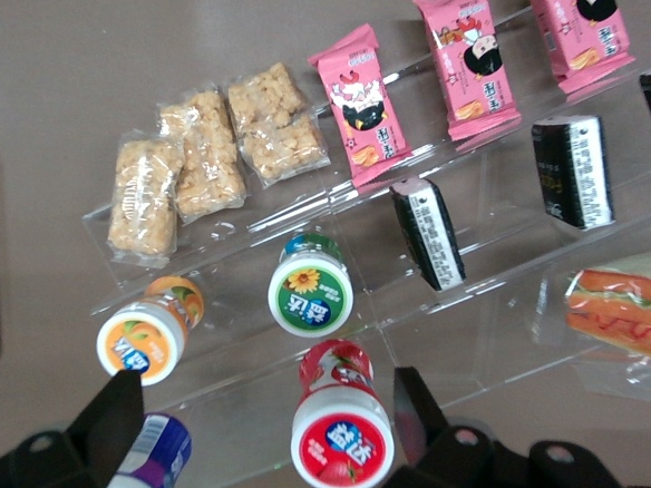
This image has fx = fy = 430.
Without moving the red-lidded bottle at (342, 433), would the gripper need to be moved left to get in line with it?
1: Yes
2: No
2

If the gripper has to reach the red-lidded bottle at (342, 433), which way should it move vertically in the image, up or down?
1: down
2: up
1

In the camera image, which side of the green gum at (311, 294) is the hand on: right or left?
1: right
2: left
2

